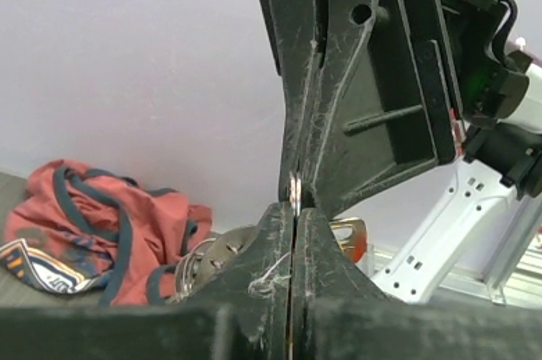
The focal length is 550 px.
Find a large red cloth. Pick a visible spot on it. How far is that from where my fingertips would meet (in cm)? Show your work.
Where the fingertips would meet: at (290, 217), depth: about 14.9 cm
Large red cloth: at (86, 230), depth: about 70.9 cm
Ahead = object depth - fingertip depth = 70.9 - 14.9 = 56.0 cm
Right of the fingertips: about -27.5 cm
Down from the fingertips: about 8.1 cm
Distance = sqrt(ahead^2 + right^2 + down^2) = sqrt(56.0^2 + (-27.5)^2 + 8.1^2) = 62.9 cm
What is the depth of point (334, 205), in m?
0.169
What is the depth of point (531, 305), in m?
0.876
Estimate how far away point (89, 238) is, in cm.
70.3
